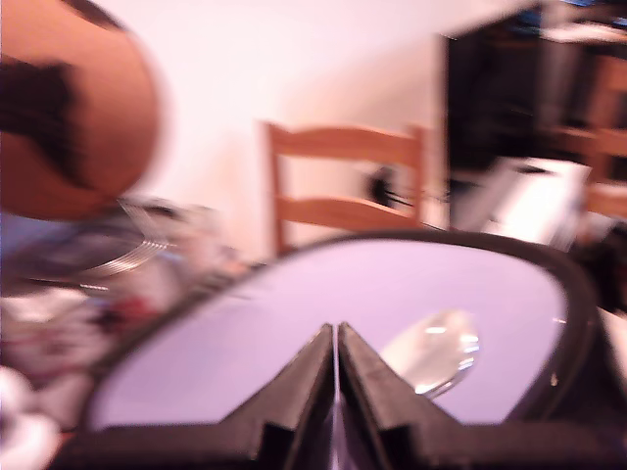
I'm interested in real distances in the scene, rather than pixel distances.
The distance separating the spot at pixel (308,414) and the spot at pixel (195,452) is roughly 3.3 cm.
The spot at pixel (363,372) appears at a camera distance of 9.8 cm.
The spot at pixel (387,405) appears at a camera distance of 8.4 cm.
